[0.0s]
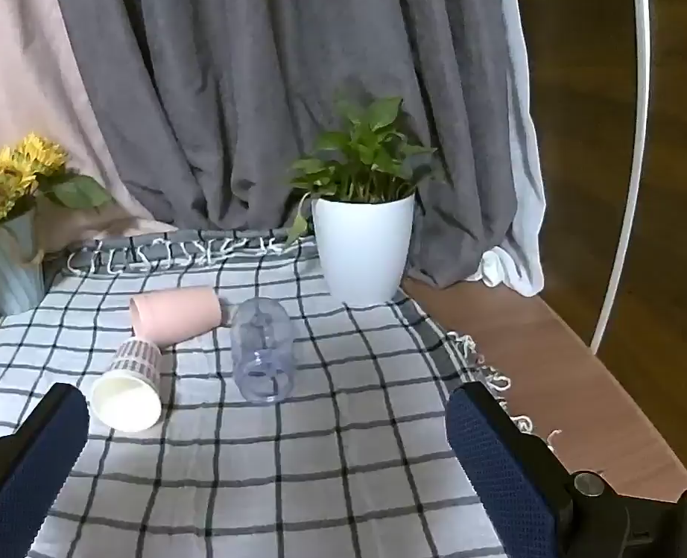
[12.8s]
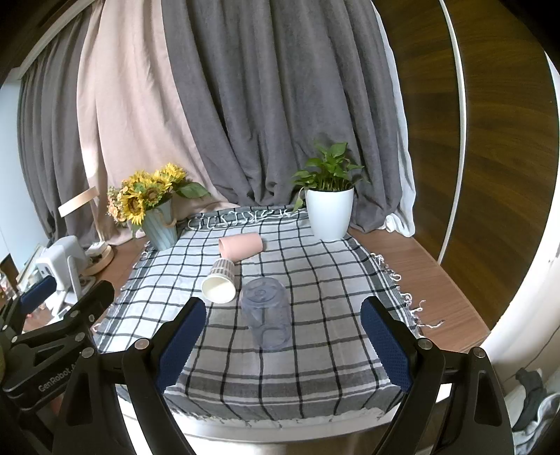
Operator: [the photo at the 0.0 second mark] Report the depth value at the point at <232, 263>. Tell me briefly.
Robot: That's 747 millimeters.
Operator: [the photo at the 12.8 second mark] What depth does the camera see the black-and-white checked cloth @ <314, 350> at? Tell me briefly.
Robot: Estimated at 326 millimeters.
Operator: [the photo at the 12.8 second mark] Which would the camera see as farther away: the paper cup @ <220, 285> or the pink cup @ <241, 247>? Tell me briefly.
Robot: The pink cup, by depth.
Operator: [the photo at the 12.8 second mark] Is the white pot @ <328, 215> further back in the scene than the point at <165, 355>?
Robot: yes
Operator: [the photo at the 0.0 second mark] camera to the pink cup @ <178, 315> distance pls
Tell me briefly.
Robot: The pink cup @ <178, 315> sits about 536 millimeters away.
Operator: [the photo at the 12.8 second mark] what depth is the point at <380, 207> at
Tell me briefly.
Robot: 602 millimeters or so.
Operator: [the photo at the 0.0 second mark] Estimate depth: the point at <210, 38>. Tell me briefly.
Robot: It's roughly 618 millimeters from the lens.
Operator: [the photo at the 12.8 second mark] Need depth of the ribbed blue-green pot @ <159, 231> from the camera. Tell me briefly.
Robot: Roughly 626 millimeters from the viewpoint.
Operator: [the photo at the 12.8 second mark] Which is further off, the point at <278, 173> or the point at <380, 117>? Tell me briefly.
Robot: I think the point at <278, 173>.
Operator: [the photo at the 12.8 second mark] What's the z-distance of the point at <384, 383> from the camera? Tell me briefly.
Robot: Somewhere near 252 millimeters.
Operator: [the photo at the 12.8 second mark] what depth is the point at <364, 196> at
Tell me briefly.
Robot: Close to 634 millimeters.
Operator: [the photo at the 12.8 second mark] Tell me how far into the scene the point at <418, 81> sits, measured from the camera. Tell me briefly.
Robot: Depth: 374 millimeters.
